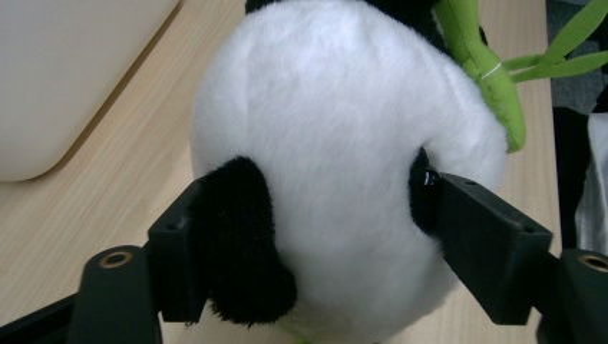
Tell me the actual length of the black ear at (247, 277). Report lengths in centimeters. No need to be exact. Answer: 4 cm
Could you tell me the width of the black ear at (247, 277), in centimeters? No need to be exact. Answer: 2 cm
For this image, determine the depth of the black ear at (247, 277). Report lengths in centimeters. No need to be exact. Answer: 7 cm
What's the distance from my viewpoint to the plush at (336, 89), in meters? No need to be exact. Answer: 0.07 m
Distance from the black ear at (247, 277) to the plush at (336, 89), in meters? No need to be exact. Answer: 0.05 m
